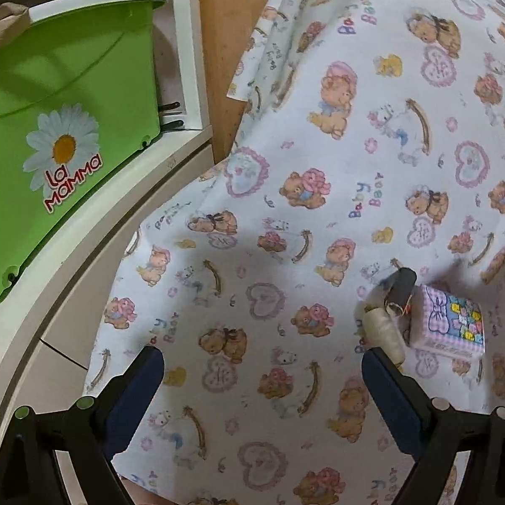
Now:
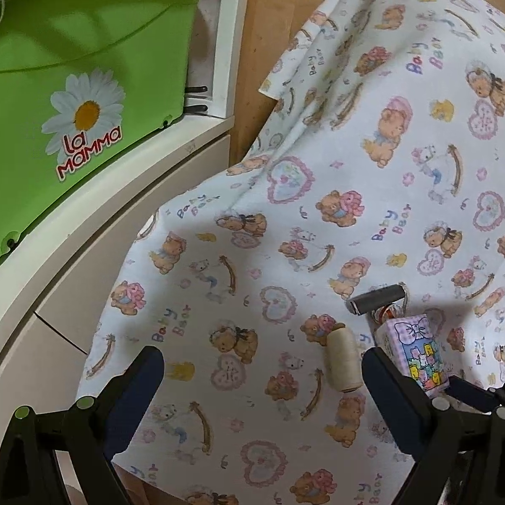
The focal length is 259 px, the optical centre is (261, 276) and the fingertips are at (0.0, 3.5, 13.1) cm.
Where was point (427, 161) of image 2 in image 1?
[387, 123]
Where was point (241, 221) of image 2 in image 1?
[211, 222]
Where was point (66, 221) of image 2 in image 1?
[60, 250]
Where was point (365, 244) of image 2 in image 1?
[343, 224]
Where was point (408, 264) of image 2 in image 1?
[396, 238]
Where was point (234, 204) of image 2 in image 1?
[200, 205]
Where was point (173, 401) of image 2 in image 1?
[167, 407]
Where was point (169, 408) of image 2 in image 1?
[164, 414]
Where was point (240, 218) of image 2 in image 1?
[208, 219]
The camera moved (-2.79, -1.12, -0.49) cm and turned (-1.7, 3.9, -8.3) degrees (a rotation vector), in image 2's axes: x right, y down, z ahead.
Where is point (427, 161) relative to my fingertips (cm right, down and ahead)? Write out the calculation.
In image 1: (387, 123)
Lens distortion: too large to triangulate
Estimated depth: about 13.4 cm
Right of the camera: about 11.0 cm
Down from the camera: about -7.7 cm
Offset = (right, down, depth) - fingertips = (11.0, -7.7, 13.4) - (0.0, 3.5, 13.1) = (11.0, -11.2, 0.3) cm
Between the fingers? no
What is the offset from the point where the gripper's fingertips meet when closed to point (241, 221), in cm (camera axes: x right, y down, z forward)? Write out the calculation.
In image 1: (211, 222)
Lens distortion: small
With the camera's turn undone = (211, 222) rotated by (1.7, -3.9, 8.3) degrees = (201, 205)
Disparity in x = 201 - 241 = -40 px
Pixels from centre = 201 - 261 = -60 px
Depth = (focal length * move right - pixels from centre * move ahead) / disparity = (259 * (-2.79) - (-60) * (-0.49)) / (-40) = (-722.61 - 29.4) / (-40) = -752.01 / (-40) = 18.8 cm
Right of the camera = (x - centre x) * depth / focal length = (241 - 261) * 18.8 / 259 = -1.5 cm
Down from the camera = (y - centre y) * depth / focal length = (221 - 276) * 18.8 / 259 = -4.0 cm
Offset = (right, down, depth) - fingertips = (-1.5, -4.0, 18.8) - (0.0, 3.5, 13.1) = (-1.5, -7.5, 5.7) cm
Between the fingers? no
